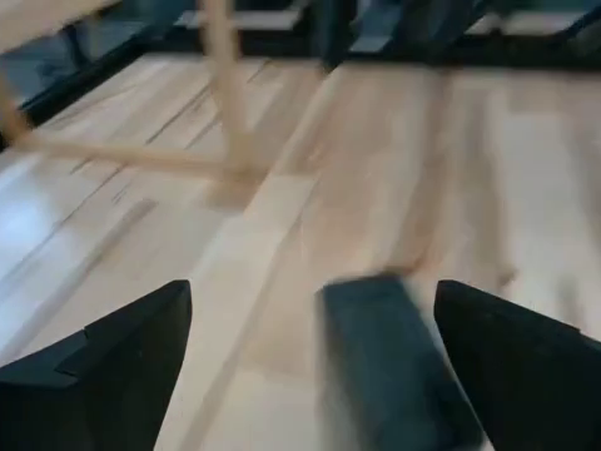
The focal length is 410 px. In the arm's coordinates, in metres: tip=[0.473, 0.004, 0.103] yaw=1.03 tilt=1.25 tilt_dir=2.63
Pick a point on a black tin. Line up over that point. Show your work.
Black tin: pixel (382, 357)
Where the gripper would land: below the image
Error right in the image ≈ 0.020 m
Error up in the image ≈ -0.010 m (measured in the arm's xy plane; from this camera angle, the point appears above the landing spot)
Image right, in the arm's axes = (cos(yaw), sin(yaw)) = (cos(1.03), sin(1.03)) = (0.515, 0.857)
Image up, in the arm's axes = (-sin(yaw), cos(yaw)) = (-0.857, 0.515)
Move = error right × image right + error up × image up = 0.020 × (0.515, 0.857) + (-0.010) × (-0.857, 0.515) = (0.019, 0.012) m
New position = tip + move = (0.473, 0.004) + (0.019, 0.012) = (0.492, 0.016) m
Distance to move = √(0.019² + 0.012²) = 0.022 m
Lined up already (within 0.02 m)? 0.022 ≥ 0.02, so no
